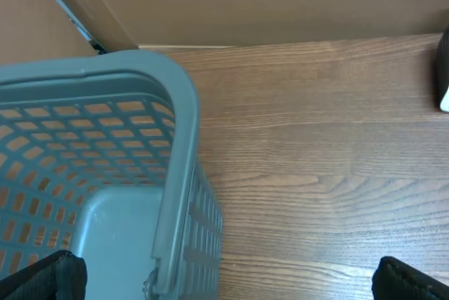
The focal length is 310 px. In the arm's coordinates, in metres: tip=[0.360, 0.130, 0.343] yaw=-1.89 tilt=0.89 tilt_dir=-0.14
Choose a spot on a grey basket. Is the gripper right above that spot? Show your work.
Grey basket: pixel (62, 169)
Spot straight below the gripper: (280, 290)
Error right in the picture ~ -0.280 m
Error up in the picture ~ 0.151 m
Picture right, in the arm's axes = (cos(yaw), sin(yaw)) = (cos(-1.89), sin(-1.89)) = (-0.314, -0.949)
Picture up, in the arm's axes = (-sin(yaw), cos(yaw)) = (0.949, -0.314)
Move = error right * picture right + error up * picture up = -0.280 * (-0.314, -0.949) + 0.151 * (0.949, -0.314) = (0.231, 0.218) m
New position = tip + move = (0.360, 0.130) + (0.231, 0.218) = (0.591, 0.348) m
Distance to move = sqrt(0.231**2 + 0.218**2) = 0.318 m
Lined up (within 0.02 m)? 0.318 >= 0.02, so no
